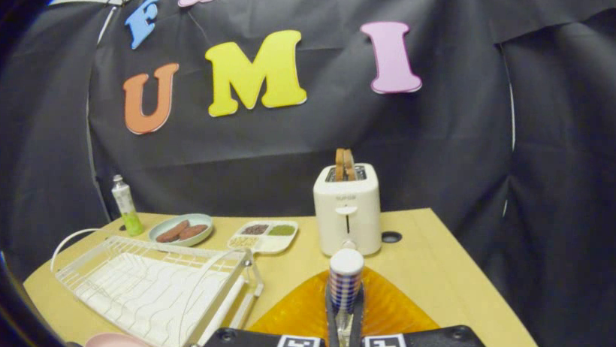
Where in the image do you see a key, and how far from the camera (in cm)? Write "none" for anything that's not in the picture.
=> none
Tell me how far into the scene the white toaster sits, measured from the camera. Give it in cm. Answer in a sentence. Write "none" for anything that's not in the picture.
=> The camera is 42.0 cm from the white toaster.
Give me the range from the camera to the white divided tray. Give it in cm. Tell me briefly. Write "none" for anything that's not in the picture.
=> About 59.7 cm from the camera.
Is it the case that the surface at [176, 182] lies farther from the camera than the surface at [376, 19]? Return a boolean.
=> true
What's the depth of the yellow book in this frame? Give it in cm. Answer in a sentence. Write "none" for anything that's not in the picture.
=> none
